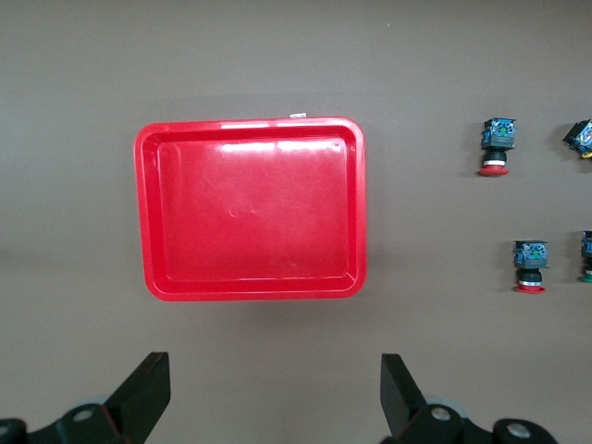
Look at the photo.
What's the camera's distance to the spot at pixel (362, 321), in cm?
57.9 cm
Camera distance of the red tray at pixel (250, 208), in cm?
55.4 cm
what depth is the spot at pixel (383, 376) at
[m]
0.148 m
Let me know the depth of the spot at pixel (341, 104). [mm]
528 mm
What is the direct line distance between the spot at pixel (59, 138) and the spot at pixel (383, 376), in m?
0.599 m
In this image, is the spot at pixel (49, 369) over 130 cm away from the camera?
nope
